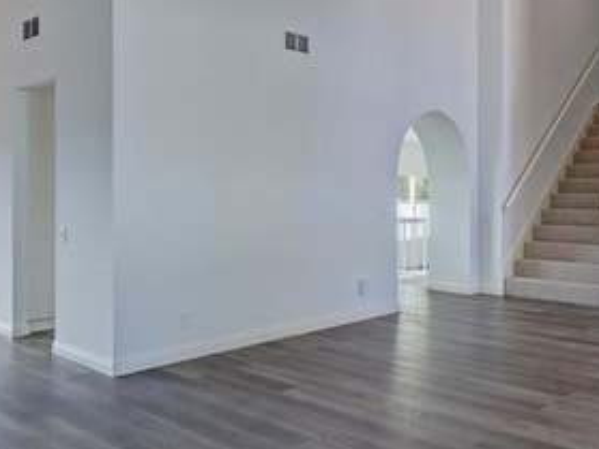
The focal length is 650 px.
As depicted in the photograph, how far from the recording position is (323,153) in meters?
6.06

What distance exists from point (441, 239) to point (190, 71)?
4538mm

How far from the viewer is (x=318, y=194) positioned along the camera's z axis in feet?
19.8

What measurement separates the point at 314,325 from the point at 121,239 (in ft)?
7.11

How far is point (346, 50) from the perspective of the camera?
628cm

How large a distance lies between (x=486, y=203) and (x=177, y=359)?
474 centimetres

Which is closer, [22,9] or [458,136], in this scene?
[22,9]

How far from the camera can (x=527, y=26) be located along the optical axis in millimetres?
8479

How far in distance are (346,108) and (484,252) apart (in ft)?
10.00

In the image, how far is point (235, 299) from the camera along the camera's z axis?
5390 mm

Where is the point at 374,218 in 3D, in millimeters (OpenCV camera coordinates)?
(763, -74, 6633)

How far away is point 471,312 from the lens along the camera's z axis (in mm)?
6972

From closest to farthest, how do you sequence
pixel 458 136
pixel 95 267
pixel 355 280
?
pixel 95 267, pixel 355 280, pixel 458 136

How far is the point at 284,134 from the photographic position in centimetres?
570

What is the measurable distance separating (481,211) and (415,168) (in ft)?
13.3

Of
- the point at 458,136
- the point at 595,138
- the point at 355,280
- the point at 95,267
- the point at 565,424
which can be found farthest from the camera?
the point at 595,138

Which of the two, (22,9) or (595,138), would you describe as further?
(595,138)

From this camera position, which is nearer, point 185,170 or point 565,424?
point 565,424

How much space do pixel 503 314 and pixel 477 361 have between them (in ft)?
6.42

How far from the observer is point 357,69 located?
21.0 feet

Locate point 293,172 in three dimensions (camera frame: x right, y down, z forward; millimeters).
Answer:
(-62, -469, 5791)

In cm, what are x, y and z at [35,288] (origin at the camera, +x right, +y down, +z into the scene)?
(-251, 61, 611)

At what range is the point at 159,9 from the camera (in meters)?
4.73
